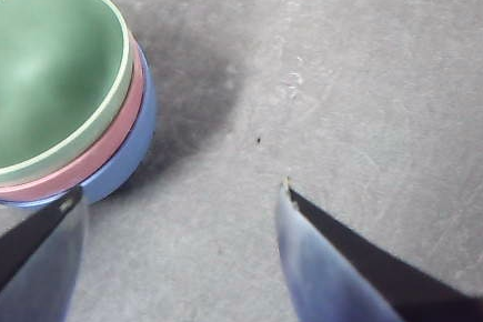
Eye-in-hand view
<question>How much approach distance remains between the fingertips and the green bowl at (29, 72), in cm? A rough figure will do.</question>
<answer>25 centimeters</answer>
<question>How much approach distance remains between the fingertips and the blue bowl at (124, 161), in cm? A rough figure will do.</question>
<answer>17 centimeters</answer>
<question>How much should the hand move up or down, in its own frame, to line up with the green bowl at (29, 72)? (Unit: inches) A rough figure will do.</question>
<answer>Down: 2 inches</answer>
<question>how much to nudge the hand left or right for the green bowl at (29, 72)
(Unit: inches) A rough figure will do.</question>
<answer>Left: 5 inches</answer>
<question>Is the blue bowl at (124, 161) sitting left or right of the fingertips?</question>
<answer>Left</answer>
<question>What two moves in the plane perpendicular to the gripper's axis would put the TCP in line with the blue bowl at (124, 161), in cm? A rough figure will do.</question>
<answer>Left: 4 centimeters, down: 8 centimeters</answer>
